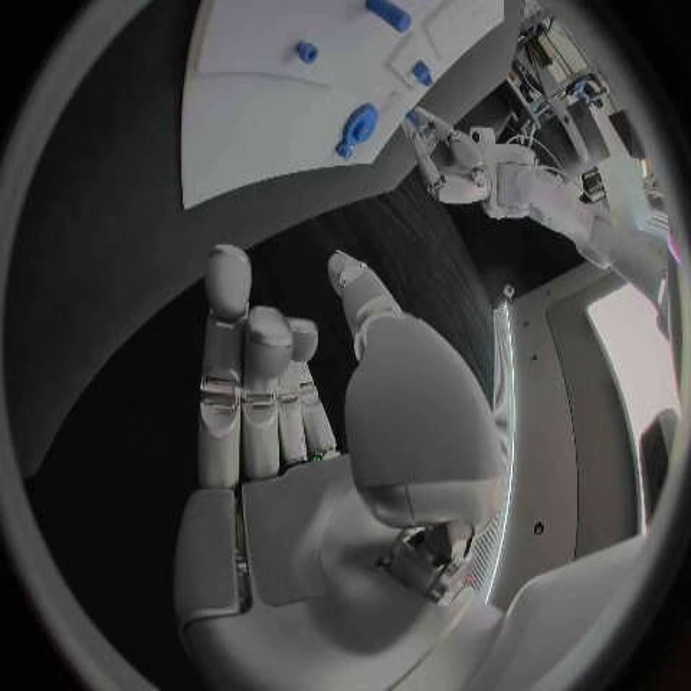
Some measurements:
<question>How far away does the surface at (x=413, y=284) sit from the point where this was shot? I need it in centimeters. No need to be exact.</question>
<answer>It's 148 cm away.</answer>
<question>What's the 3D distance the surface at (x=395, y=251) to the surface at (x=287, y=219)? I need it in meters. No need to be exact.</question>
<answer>approx 1.28 m</answer>
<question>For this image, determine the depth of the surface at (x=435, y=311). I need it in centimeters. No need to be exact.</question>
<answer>Approximately 157 cm.</answer>
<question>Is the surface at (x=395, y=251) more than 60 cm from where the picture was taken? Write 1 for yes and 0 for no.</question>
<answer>1</answer>
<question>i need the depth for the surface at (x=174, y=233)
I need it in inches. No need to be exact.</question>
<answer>It's about 6 in away.</answer>
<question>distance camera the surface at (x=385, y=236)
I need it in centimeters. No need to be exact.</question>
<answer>Depth: 141 cm.</answer>
